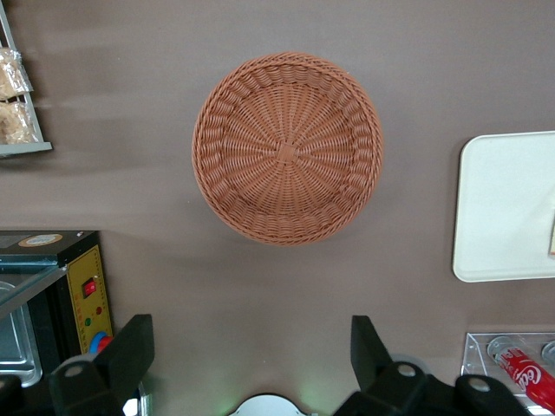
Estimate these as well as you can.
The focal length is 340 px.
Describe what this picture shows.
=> A round woven wicker basket sits on a grey-brown surface, surrounded by a partly visible white tray, a black and yellow appliance, a red bottle or can in a clear container, and a grey rack holding wrapped items, with dark gripper fingers at the bottom edge.
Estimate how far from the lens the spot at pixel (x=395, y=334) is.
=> It's about 658 millimeters away.
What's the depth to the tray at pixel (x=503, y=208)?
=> It's roughly 587 millimeters from the lens.
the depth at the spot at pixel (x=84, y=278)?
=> It's roughly 554 millimeters from the lens.
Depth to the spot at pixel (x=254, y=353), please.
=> That's 674 millimeters.
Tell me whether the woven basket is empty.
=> Yes, it's empty.
